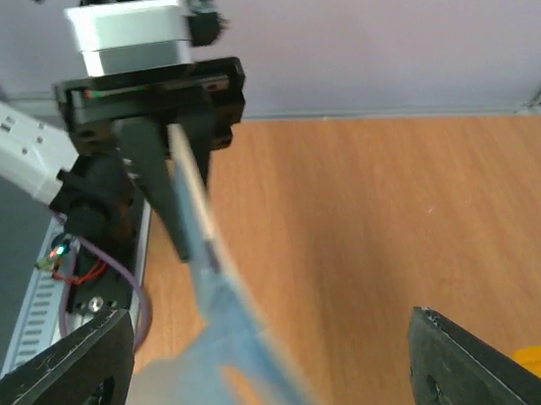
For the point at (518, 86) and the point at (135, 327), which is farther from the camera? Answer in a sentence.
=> Of the pair the point at (518, 86) and the point at (135, 327), the one farther out is the point at (518, 86).
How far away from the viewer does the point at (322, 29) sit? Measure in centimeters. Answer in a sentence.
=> The point at (322, 29) has a depth from the camera of 63.9 cm.
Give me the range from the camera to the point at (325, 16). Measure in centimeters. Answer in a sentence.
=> Measured from the camera, the point at (325, 16) is 62.3 cm away.
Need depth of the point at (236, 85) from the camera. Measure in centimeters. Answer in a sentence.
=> In camera coordinates, the point at (236, 85) has a depth of 23.2 cm.
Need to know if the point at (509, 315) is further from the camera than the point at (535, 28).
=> No.
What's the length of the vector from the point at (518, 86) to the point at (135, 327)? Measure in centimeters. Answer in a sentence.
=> As the crow flies, the point at (518, 86) to the point at (135, 327) is 78.2 cm.
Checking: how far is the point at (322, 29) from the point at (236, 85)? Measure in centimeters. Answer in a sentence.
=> Going straight from the point at (322, 29) to the point at (236, 85) covers 47.1 cm.
